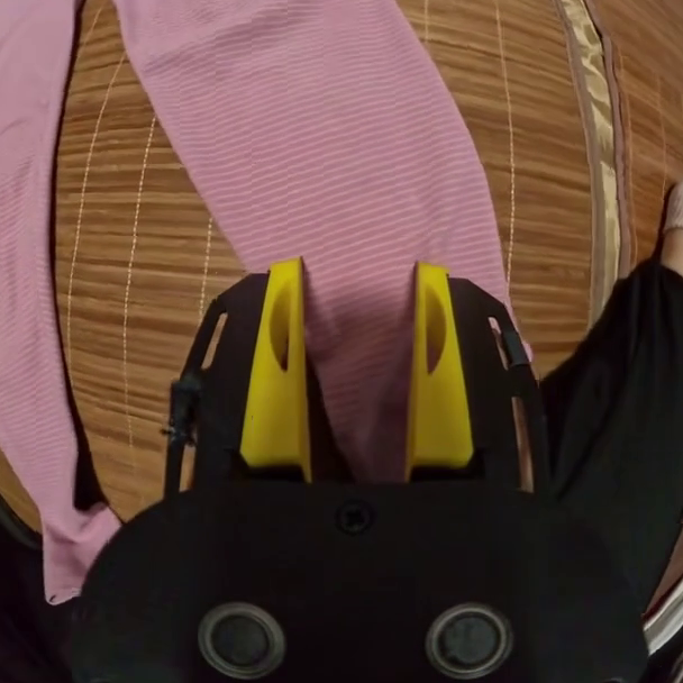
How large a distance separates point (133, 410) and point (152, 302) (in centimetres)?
8.5

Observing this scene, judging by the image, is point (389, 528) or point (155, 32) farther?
point (155, 32)

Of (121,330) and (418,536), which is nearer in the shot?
(418,536)

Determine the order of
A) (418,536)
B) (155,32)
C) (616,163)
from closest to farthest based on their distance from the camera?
(418,536)
(155,32)
(616,163)

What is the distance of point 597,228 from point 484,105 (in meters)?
0.133

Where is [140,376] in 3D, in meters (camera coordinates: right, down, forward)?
(-0.143, 0.031, 0.202)

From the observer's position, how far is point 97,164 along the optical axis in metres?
0.171

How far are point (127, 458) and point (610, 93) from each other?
536mm

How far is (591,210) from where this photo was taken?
7.14 inches

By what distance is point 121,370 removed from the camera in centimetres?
20.1

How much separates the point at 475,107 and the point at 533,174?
0.065 meters

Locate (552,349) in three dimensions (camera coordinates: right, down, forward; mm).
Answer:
(155, 12, 202)

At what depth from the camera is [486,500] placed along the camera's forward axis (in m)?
0.052

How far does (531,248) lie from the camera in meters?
0.186

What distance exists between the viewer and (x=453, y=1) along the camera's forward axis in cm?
14.4

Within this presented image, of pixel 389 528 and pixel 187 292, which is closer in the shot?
pixel 389 528

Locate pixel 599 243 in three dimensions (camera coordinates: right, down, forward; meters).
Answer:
(0.205, -0.068, 0.187)

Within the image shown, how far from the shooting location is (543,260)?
188 millimetres

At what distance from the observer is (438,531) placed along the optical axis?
49mm

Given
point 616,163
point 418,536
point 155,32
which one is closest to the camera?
point 418,536

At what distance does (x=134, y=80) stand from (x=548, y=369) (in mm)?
396

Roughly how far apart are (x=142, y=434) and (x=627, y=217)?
1.441ft

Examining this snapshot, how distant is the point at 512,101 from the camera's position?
16.4cm
